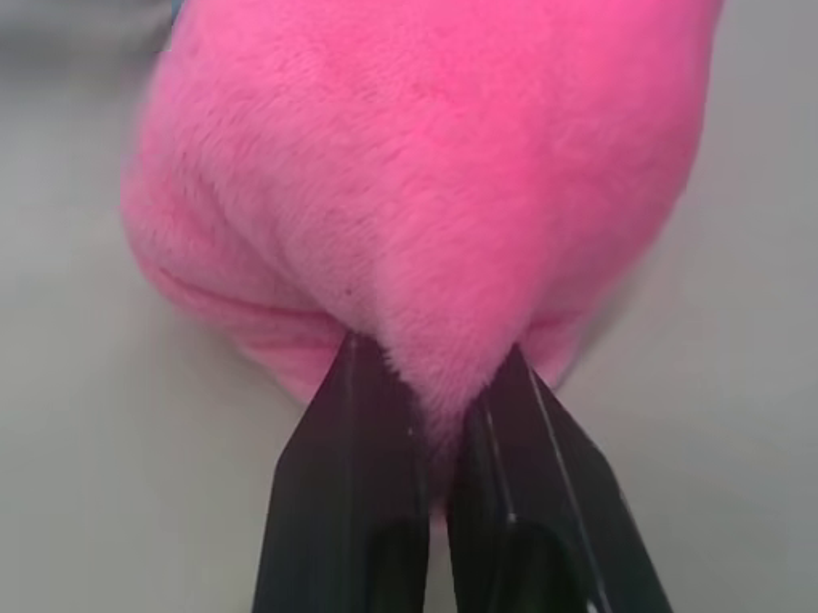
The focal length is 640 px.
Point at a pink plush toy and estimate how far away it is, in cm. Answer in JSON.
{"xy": [417, 145], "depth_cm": 6.8}
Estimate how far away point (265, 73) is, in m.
0.072
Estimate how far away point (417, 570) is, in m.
0.062
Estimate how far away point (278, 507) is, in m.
0.061
